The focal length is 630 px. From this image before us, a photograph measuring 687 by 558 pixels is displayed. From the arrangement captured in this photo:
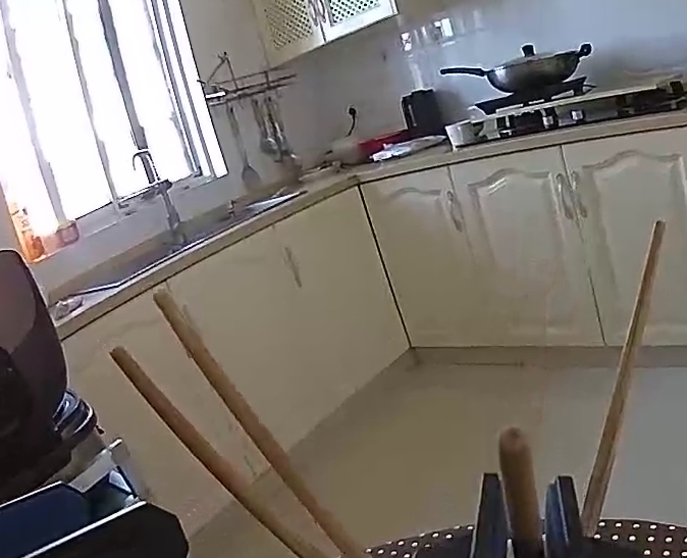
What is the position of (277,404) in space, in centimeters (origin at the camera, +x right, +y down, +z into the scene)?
(-20.6, 36.8, 187.8)

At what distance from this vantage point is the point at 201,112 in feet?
7.846

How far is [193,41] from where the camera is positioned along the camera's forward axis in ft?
7.746

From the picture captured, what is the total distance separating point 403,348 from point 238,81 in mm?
1273

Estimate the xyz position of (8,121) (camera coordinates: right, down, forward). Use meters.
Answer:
(-1.191, -0.545, 1.919)

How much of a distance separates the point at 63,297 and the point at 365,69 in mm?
1494

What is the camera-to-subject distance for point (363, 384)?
2.150 metres

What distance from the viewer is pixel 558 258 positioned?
70.24 inches

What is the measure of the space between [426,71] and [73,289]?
1523 millimetres

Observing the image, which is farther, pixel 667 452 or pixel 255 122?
pixel 255 122

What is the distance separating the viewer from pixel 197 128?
241.5 cm

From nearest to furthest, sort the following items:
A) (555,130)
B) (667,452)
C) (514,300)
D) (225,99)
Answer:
(667,452) → (555,130) → (514,300) → (225,99)

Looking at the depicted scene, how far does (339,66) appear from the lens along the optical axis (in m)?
2.657

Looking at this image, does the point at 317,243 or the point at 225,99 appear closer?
the point at 317,243

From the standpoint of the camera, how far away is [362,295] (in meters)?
2.172

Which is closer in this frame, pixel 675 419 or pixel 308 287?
pixel 675 419

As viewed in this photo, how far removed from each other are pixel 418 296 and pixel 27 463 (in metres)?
1.610

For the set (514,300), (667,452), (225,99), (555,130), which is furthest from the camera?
(225,99)

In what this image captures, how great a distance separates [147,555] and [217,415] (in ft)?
5.442

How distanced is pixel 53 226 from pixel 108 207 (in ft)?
0.727

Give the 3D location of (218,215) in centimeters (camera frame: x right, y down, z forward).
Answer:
(-47.6, -23.8, 234.5)

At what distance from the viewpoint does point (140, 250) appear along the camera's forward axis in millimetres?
2179

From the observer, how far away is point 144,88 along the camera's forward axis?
2.312 metres
